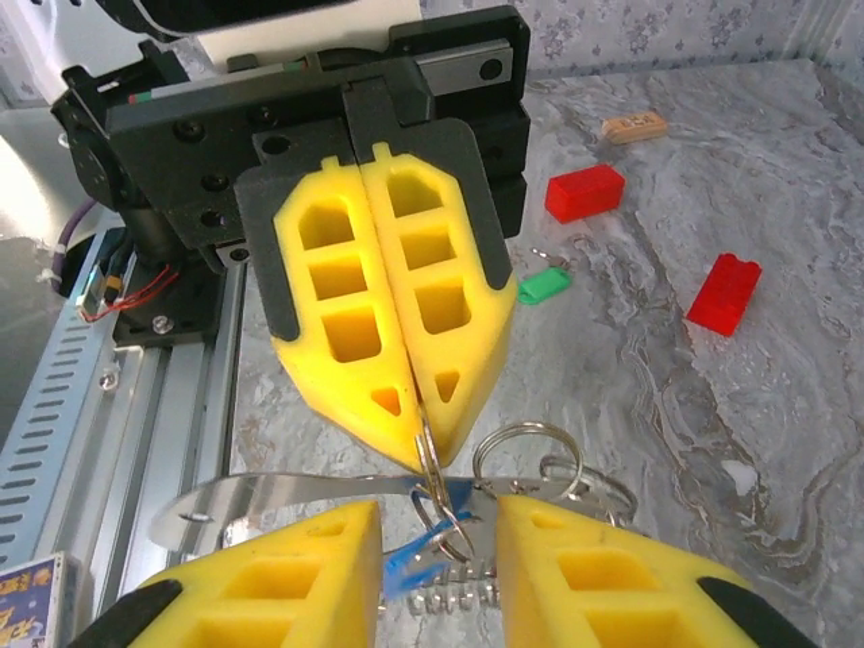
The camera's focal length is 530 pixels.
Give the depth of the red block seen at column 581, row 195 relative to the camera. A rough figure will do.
About 44 cm
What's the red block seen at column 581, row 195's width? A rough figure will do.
About 4 cm
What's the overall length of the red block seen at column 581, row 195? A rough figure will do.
About 7 cm
